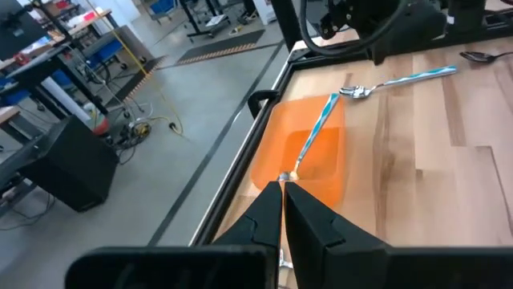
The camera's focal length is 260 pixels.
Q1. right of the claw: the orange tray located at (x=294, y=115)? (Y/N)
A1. Y

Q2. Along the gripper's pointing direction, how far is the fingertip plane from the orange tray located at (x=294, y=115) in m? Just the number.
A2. 0.385

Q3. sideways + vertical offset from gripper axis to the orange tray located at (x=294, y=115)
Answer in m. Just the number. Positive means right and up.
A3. [0.056, -0.056]

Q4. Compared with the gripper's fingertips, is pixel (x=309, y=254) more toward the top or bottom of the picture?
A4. bottom

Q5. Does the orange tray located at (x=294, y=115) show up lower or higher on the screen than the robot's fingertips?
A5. higher

